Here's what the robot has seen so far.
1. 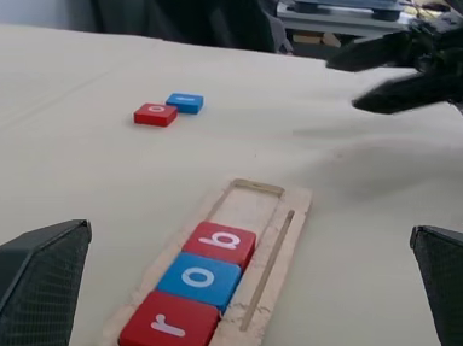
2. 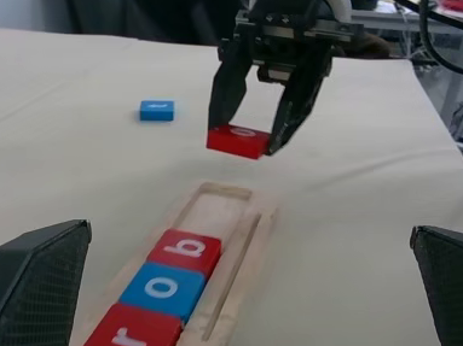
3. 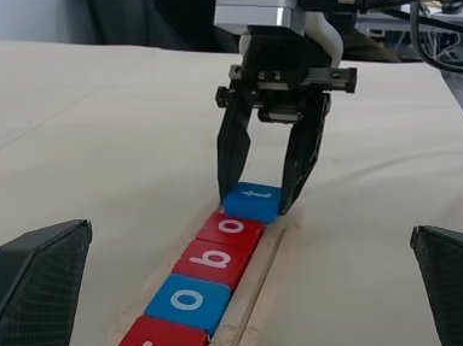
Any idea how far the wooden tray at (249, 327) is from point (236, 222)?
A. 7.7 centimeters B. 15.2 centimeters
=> A
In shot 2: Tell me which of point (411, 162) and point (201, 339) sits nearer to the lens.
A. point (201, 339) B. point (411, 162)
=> A
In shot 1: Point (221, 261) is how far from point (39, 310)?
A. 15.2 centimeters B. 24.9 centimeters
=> A
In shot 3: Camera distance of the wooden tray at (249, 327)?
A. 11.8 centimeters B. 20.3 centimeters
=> B
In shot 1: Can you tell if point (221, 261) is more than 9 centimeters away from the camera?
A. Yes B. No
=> A
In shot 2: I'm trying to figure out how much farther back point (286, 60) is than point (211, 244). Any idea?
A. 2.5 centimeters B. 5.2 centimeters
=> B
